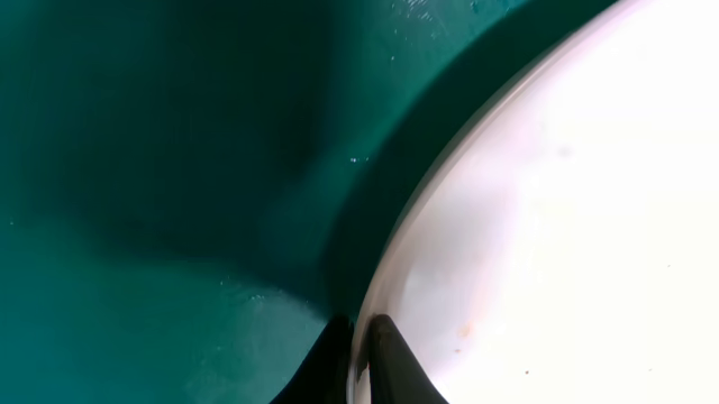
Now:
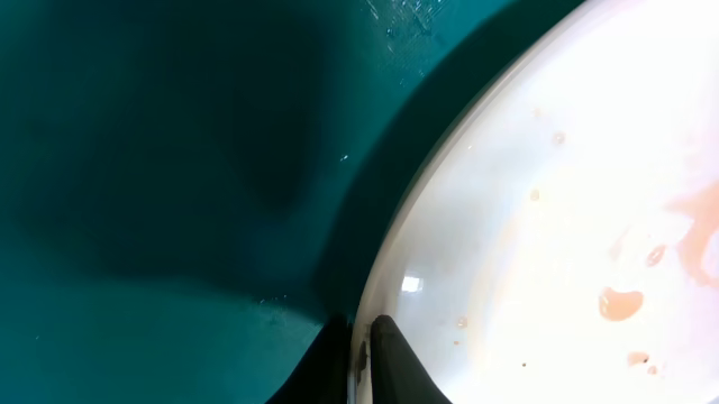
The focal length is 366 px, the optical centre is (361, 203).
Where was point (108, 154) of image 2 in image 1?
[165, 103]
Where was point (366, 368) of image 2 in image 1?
moved
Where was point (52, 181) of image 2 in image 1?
[103, 126]
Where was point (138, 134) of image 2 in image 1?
[199, 84]
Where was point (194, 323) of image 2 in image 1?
[228, 290]
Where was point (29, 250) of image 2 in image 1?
[71, 197]
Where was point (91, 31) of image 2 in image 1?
out of view
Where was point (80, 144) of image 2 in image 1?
[137, 89]
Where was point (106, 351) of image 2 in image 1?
[135, 311]
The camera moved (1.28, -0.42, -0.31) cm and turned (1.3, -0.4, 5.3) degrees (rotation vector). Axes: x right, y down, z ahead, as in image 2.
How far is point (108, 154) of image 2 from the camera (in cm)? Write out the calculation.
In image 1: (165, 103)
Lens distortion: small
Corrected for the turn = (165, 103) rotated by (-1.3, 0.4, -5.3) degrees = (161, 130)
Shift in x = 161 - 108 = 53 px
Pixels from centre = 161 - 361 = -200 px
Depth = (focal length · move right - pixels from centre · move ahead) / shift = (366 · 1.28 - (-200) · (-0.31)) / 53 = (468.48 - 62) / 53 = 406.48 / 53 = 7.7 cm
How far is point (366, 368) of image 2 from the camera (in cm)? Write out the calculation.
In image 1: it moved, so can't triangulate
Depth ≈ 9.2 cm
